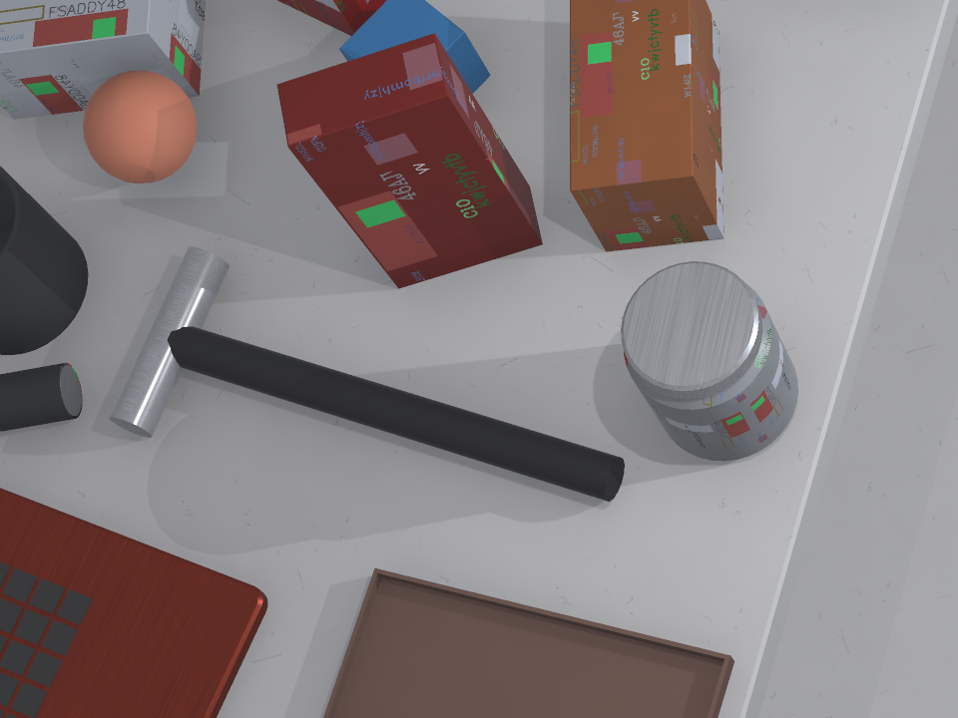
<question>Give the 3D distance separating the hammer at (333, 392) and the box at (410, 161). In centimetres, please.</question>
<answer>15 cm</answer>
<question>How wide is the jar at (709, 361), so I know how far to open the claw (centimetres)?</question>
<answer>7 cm</answer>
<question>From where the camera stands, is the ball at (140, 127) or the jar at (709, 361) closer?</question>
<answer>The jar</answer>
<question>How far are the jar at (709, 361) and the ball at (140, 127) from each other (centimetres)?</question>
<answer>40 cm</answer>
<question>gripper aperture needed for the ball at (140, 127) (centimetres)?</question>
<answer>7 cm</answer>
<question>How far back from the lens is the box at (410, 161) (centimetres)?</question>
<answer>139 cm</answer>
